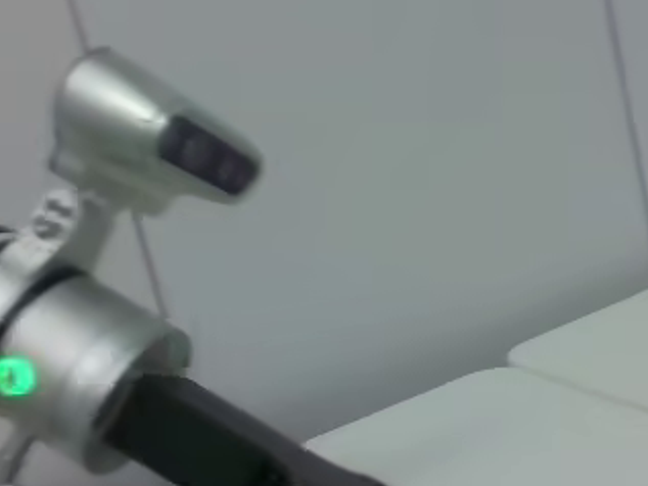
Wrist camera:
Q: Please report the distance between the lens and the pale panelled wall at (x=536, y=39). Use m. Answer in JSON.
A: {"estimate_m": 0.912}
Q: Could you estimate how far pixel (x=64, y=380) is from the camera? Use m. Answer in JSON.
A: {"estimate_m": 0.478}
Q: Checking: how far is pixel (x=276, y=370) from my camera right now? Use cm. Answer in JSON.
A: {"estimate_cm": 88.6}
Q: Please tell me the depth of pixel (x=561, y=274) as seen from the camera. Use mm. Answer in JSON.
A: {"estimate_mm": 949}
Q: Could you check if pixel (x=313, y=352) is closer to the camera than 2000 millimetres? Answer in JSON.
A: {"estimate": true}
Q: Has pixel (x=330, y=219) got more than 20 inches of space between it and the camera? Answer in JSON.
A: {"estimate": true}
